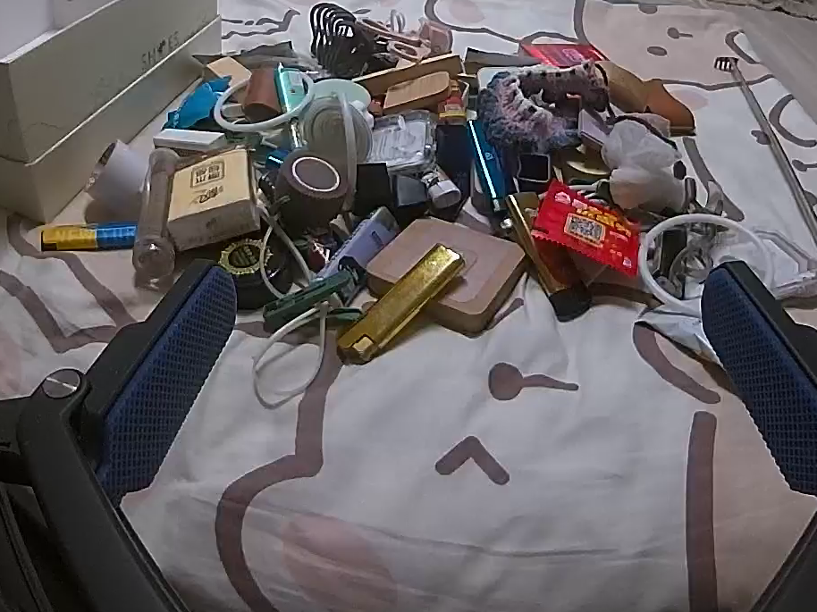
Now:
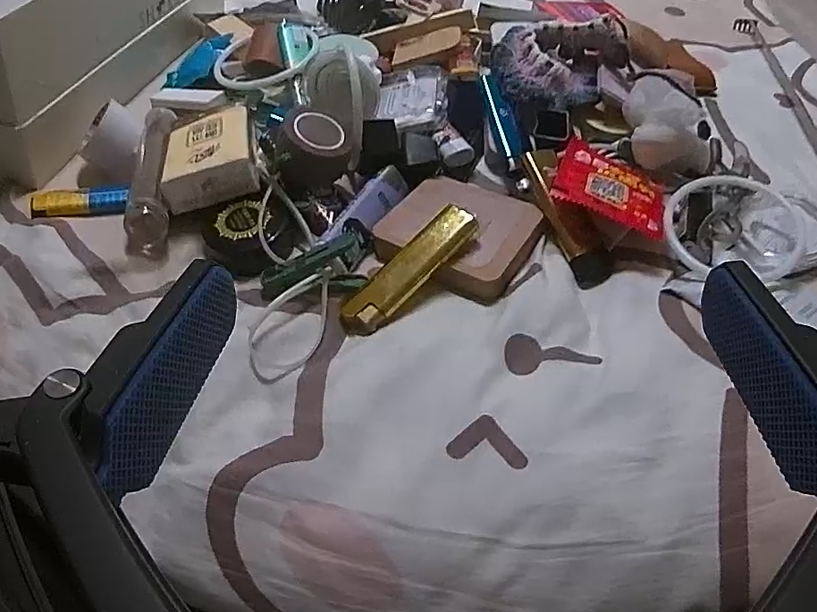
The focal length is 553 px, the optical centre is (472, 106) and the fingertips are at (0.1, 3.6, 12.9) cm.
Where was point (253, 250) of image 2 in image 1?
[255, 286]
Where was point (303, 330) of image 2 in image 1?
[303, 359]
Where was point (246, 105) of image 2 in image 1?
[245, 148]
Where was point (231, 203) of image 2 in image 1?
[234, 241]
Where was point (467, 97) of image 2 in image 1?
[455, 141]
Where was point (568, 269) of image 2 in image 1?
[548, 303]
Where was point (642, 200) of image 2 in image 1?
[618, 239]
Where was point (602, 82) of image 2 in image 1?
[583, 125]
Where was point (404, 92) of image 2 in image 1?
[395, 136]
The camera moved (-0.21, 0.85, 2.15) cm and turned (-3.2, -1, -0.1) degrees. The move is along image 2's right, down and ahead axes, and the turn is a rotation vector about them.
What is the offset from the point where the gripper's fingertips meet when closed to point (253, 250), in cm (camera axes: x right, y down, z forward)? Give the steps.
Match in image 1: (255, 286)
Lens distortion: too large to triangulate
Estimated depth ≈ 25.1 cm
Right of the camera ≈ -10.8 cm
Down from the camera ≈ 7.1 cm
Offset = (right, down, depth) - fingertips = (-10.8, 7.1, 25.1) - (0.1, 3.6, 12.9) = (-10.9, 3.5, 12.2) cm
If I closed now, would that point be between the fingertips? no
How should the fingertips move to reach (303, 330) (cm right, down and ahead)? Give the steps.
Match in image 1: (303, 359)
Lens distortion: too large to triangulate
Estimated depth ≈ 22.5 cm
Right of the camera ≈ -7.5 cm
Down from the camera ≈ 10.0 cm
Offset = (right, down, depth) - fingertips = (-7.5, 10.0, 22.5) - (0.1, 3.6, 12.9) = (-7.6, 6.4, 9.6) cm
If I closed now, would that point be between the fingertips? no
